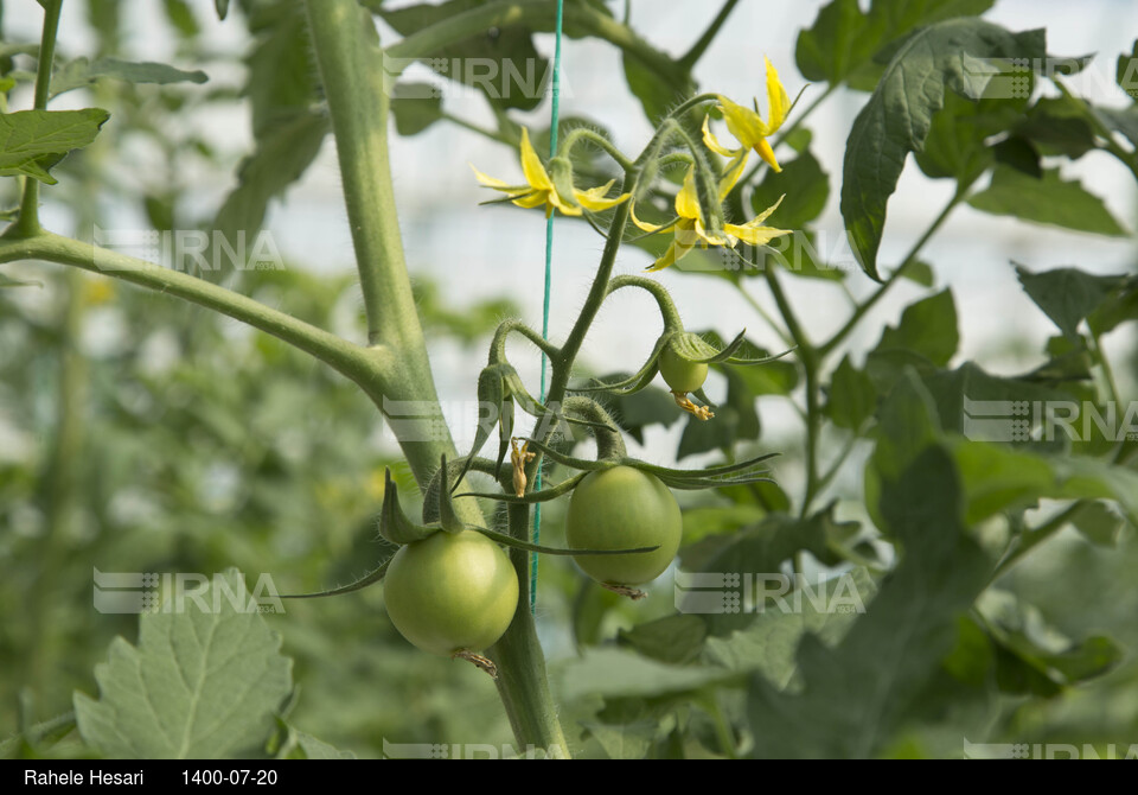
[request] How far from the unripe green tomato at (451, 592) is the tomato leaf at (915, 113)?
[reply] Best guess: 17.8 centimeters.
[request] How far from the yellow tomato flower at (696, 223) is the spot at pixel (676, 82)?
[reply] Best guess: 17.5 centimeters.
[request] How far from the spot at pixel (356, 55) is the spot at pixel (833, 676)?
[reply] Best guess: 21.9 centimeters.
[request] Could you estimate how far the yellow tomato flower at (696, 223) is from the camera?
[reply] Roughly 34.6 centimeters from the viewpoint.
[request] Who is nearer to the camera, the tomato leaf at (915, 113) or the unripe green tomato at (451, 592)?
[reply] Going with the unripe green tomato.
